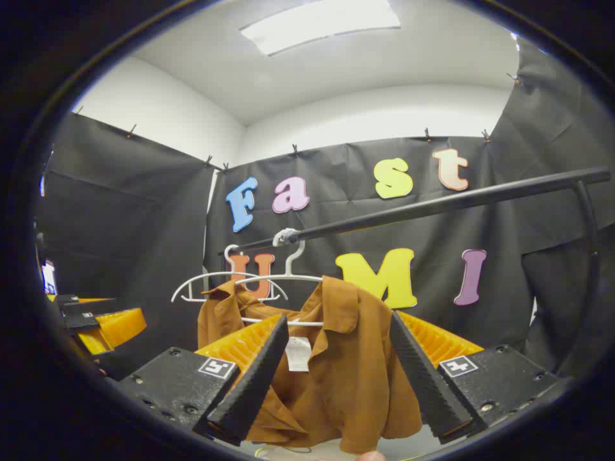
### depth from camera for the spot at pixel (320, 220)
about 104.2 cm

### Estimate the distance from the camera to the spot at pixel (341, 191).
about 106.2 cm

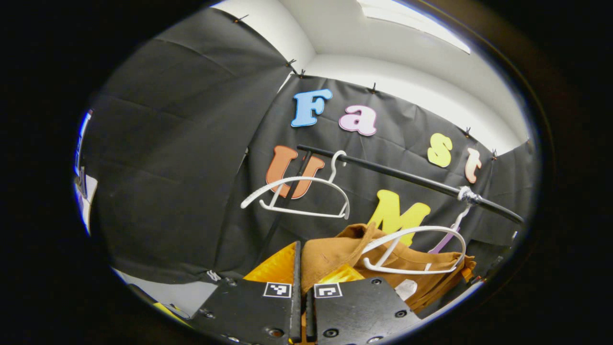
### depth from camera for the spot at pixel (268, 279)
about 7.7 cm

### Estimate the distance from the camera to the spot at pixel (411, 125).
about 73.0 cm

